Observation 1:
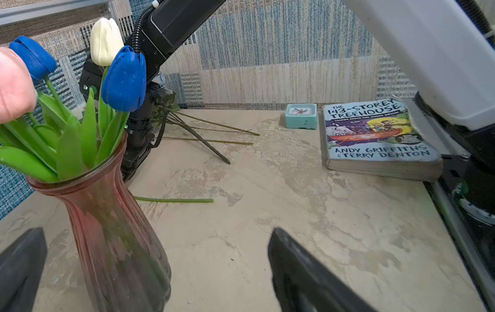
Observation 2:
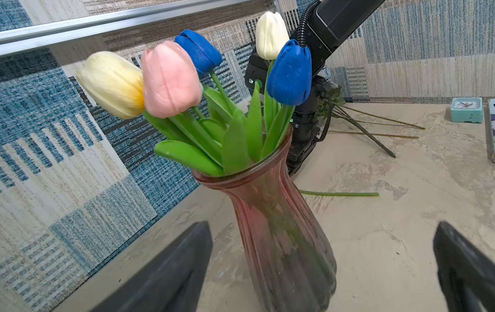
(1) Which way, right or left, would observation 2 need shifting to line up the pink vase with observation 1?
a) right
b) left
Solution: b
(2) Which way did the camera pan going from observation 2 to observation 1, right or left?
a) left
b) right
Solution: b
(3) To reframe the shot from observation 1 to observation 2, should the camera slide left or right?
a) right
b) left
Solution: b
